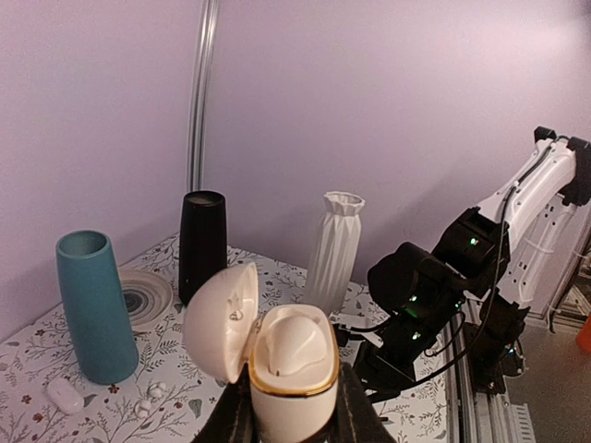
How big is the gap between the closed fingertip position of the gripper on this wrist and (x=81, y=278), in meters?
0.312

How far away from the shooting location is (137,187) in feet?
2.119

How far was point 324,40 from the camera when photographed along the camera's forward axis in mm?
624

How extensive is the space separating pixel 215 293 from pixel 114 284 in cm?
33.7

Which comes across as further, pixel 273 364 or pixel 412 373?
pixel 412 373

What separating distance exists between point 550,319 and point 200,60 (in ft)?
3.710

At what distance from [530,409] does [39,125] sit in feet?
3.131

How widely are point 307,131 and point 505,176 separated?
0.462m

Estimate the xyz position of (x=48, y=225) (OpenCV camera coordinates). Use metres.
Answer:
(-0.427, 0.015, 0.438)

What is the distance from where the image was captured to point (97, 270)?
0.307 m

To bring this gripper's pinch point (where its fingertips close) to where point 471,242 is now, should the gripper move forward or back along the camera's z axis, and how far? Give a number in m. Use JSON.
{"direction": "forward", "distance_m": 0.220}

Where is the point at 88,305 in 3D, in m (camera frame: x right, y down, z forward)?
(-0.241, 0.105, 0.308)

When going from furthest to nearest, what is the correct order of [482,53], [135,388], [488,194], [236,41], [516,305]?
1. [236,41]
2. [488,194]
3. [482,53]
4. [516,305]
5. [135,388]

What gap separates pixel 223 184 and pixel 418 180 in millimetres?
496

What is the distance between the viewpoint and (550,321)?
59.5cm

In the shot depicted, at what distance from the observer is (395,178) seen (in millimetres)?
668

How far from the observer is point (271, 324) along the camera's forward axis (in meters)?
0.079

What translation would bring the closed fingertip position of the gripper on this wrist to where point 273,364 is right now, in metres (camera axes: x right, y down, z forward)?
(-0.005, -0.018, -0.027)

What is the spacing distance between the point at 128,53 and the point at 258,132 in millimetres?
359

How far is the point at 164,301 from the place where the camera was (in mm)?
550

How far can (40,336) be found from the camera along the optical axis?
39.4 centimetres

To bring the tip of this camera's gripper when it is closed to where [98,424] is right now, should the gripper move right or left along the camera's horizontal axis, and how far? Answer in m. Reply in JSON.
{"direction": "left", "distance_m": 0.255}

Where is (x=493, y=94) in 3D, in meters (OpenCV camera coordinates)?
(0.422, -0.258, 0.535)

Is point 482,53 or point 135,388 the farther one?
point 482,53

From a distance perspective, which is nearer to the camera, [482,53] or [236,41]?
[482,53]

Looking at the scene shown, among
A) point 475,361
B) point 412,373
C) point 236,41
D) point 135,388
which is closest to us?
point 412,373

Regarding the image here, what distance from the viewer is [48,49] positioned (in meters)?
0.344
